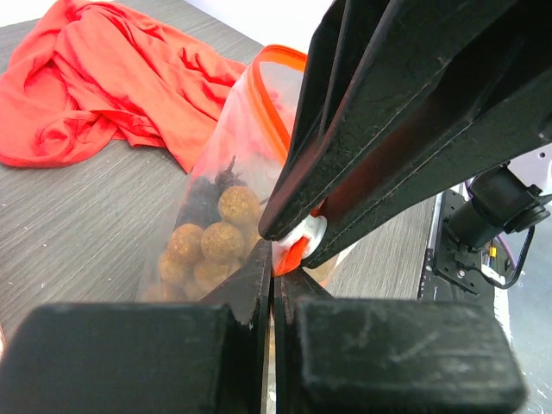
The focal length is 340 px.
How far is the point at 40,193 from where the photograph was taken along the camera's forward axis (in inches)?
13.83

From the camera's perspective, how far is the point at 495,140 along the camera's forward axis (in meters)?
0.074

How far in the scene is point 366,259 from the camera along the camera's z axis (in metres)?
0.441

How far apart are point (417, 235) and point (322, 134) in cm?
45.7

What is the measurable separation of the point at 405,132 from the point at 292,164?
0.038 metres

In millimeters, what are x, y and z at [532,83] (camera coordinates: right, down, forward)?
(49, -24, 65)

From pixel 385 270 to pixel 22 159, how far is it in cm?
43.7

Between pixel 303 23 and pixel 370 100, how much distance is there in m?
0.736

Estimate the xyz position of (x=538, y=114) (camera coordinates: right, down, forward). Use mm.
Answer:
(54, -19, 68)

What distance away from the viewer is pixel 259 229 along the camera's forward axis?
111 millimetres

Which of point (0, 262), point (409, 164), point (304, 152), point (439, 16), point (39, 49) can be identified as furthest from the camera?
point (39, 49)

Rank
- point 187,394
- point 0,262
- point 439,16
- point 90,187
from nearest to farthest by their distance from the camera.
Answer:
point 187,394 → point 439,16 → point 0,262 → point 90,187

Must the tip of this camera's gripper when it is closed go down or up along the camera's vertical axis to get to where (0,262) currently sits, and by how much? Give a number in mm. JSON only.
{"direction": "down", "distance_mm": 32}

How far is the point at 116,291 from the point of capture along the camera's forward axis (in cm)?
31.5

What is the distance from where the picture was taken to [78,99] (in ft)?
1.365

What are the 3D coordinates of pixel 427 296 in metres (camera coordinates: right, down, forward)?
(0.194, 0.113, 0.432)

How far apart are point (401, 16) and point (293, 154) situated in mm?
58

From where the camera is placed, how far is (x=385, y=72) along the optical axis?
7.0 centimetres

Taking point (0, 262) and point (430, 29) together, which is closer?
point (430, 29)

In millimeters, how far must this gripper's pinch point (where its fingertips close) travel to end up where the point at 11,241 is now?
295

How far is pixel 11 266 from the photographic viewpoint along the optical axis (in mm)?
299

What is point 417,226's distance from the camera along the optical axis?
0.514 m

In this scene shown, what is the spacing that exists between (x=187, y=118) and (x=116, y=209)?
0.570 feet

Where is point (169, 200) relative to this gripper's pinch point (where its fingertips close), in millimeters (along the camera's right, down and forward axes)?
(-124, -26, 248)

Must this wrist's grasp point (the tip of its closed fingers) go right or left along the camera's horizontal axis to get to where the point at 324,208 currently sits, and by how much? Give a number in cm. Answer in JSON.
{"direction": "right", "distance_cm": 1.8}

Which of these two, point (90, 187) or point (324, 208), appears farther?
point (90, 187)

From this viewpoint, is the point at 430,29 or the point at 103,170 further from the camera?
the point at 103,170
